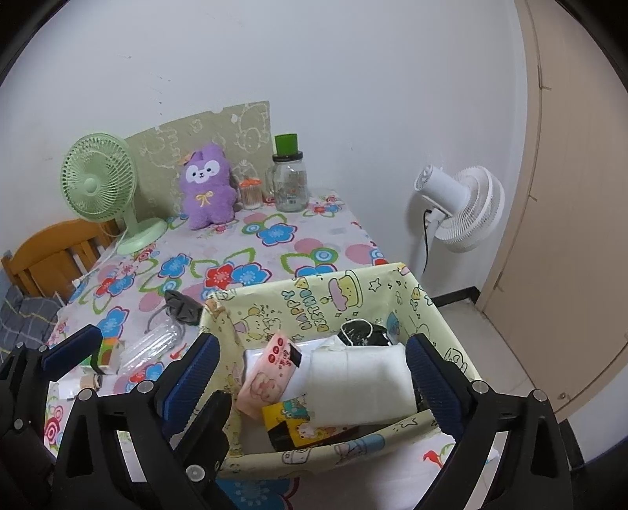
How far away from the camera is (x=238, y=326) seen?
236 millimetres

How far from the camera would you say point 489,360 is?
2.991ft

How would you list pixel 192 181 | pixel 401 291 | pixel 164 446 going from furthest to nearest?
pixel 192 181 → pixel 401 291 → pixel 164 446

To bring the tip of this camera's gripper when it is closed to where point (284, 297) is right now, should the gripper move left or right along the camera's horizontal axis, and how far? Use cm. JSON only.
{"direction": "left", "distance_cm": 2.7}

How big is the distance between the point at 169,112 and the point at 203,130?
4.81 inches

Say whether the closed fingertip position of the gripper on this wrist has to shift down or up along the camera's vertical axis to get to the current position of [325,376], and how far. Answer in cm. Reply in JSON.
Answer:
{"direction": "down", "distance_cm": 5.1}

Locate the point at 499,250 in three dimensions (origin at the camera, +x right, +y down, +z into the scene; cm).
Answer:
(95.5, -9.7, 96.5)

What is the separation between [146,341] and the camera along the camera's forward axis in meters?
0.28

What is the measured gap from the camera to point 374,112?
1.915 ft

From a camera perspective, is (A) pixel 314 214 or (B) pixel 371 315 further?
(A) pixel 314 214

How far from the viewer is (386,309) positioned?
0.845 ft

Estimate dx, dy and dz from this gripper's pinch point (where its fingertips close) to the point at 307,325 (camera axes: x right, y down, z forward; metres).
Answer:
(-0.006, 0.022, 0.118)

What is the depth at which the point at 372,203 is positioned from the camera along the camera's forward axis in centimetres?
76.3

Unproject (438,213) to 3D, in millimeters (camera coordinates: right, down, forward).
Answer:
(379, -167, 642)

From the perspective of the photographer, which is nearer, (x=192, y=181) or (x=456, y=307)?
(x=192, y=181)

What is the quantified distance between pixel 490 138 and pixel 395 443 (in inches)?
41.43

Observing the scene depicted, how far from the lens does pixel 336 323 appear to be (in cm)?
25.3

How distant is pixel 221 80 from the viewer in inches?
18.08

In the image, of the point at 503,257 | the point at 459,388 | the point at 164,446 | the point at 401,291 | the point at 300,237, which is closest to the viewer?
the point at 164,446

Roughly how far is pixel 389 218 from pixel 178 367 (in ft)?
2.72

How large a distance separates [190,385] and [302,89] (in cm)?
69.0

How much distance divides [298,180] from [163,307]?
39.7cm

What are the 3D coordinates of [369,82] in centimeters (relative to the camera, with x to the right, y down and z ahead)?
(16.3, -53.5, 52.6)

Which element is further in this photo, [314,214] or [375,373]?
[314,214]

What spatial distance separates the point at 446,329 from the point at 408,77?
746mm

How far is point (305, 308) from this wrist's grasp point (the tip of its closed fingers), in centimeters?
10.7

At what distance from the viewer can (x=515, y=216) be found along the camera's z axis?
81.5cm
